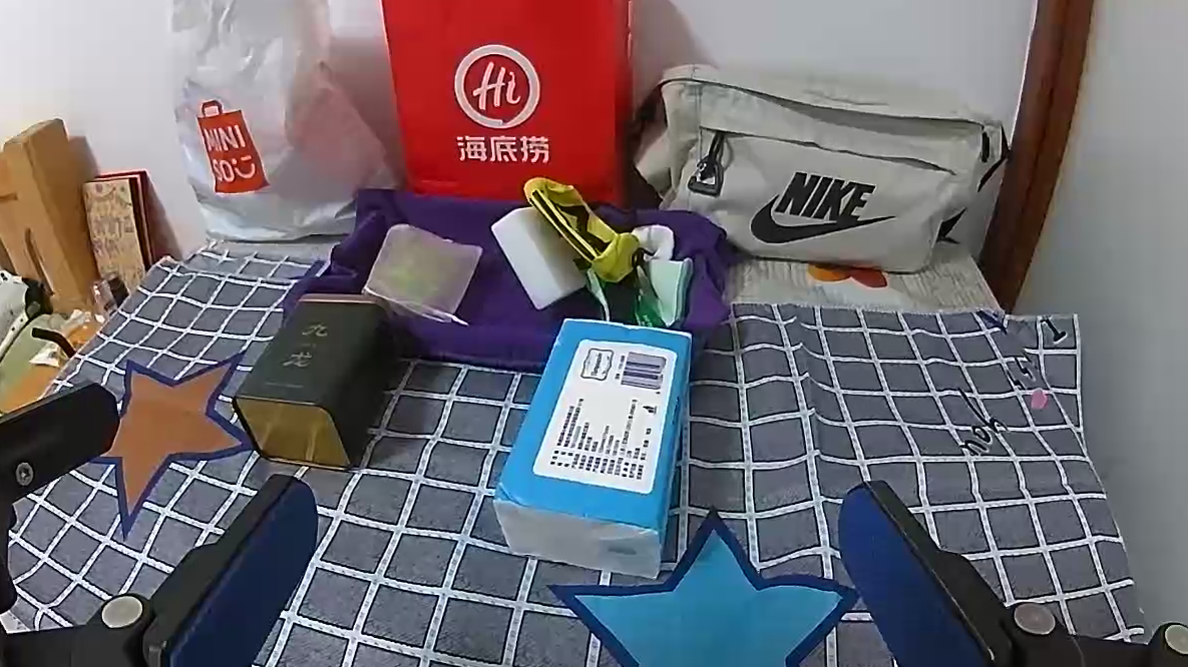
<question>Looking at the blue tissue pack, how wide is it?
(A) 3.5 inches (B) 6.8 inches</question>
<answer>(A)</answer>
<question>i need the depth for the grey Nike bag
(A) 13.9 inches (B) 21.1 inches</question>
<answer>(B)</answer>
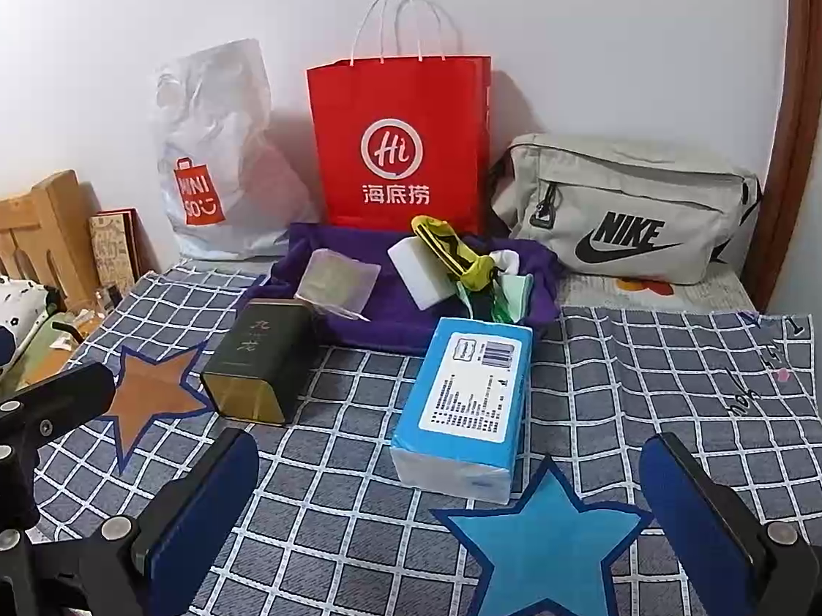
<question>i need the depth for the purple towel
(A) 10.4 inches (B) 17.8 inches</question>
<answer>(B)</answer>
